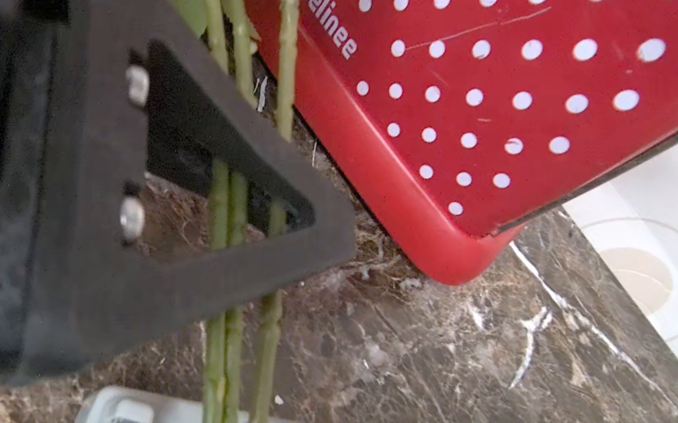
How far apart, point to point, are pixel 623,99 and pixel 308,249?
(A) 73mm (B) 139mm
(B) 139mm

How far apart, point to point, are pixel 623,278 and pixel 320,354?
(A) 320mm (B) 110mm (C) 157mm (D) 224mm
(A) 320mm

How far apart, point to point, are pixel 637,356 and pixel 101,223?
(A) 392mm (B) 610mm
(A) 392mm

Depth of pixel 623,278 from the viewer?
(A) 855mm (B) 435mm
(B) 435mm

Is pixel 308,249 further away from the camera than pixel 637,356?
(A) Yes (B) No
(B) No

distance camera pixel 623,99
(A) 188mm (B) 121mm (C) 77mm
(A) 188mm

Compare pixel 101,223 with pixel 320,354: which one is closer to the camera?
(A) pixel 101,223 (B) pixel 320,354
(A) pixel 101,223

